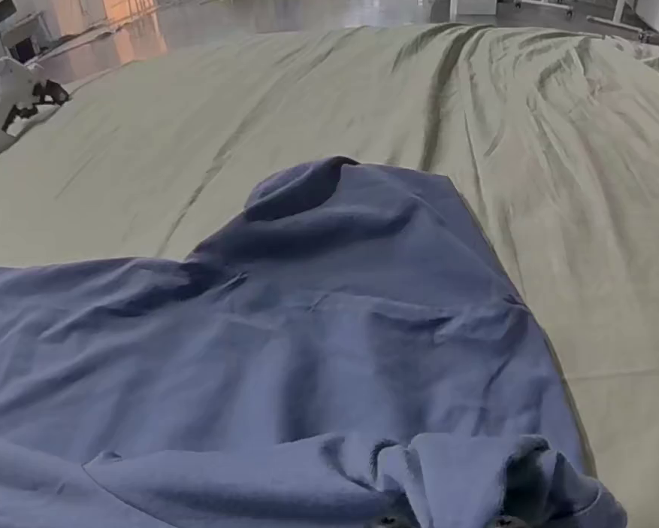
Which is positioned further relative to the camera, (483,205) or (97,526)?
(483,205)

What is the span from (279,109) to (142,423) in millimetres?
381

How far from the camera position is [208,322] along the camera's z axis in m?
0.268

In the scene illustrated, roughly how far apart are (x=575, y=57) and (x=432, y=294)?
565 millimetres

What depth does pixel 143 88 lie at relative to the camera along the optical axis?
69.7 centimetres

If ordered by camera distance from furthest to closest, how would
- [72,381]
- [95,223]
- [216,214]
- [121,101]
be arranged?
[121,101] → [95,223] → [216,214] → [72,381]

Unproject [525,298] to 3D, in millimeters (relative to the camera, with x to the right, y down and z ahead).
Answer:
(119, 20, 241)

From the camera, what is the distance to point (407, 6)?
314.9 cm

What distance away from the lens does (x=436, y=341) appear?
0.229 metres

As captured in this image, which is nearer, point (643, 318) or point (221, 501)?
point (221, 501)

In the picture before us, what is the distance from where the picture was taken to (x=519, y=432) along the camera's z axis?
0.593 ft

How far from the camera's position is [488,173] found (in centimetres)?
34.0

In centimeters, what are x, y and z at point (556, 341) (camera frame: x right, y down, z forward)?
(12.8, 4.2, 21.6)

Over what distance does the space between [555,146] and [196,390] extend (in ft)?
1.201

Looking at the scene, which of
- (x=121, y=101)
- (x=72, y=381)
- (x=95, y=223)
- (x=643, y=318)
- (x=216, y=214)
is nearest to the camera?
(x=643, y=318)

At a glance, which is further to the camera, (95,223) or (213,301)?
(95,223)

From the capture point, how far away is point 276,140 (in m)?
0.435

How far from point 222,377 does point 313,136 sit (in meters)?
0.272

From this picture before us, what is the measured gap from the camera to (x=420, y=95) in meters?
0.471

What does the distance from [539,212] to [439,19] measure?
3085 millimetres

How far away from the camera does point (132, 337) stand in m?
0.275

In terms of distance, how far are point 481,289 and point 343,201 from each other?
0.116 metres

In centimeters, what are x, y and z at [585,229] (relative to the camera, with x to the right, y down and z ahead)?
(18.5, -3.0, 27.6)
